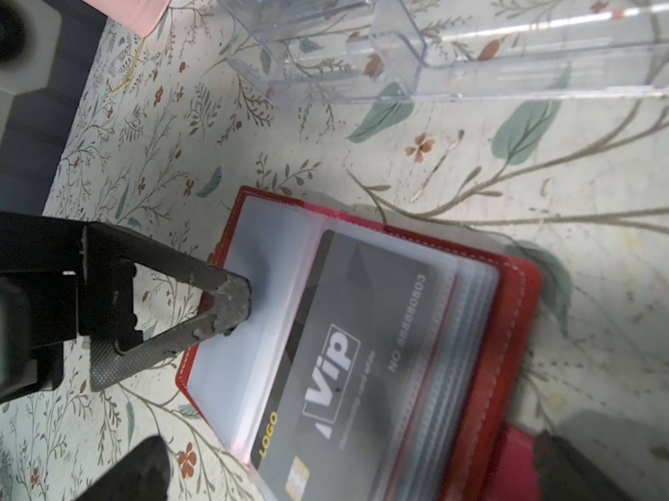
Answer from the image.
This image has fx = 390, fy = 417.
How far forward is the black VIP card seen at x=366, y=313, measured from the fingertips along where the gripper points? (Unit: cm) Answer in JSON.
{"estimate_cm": 3.7}
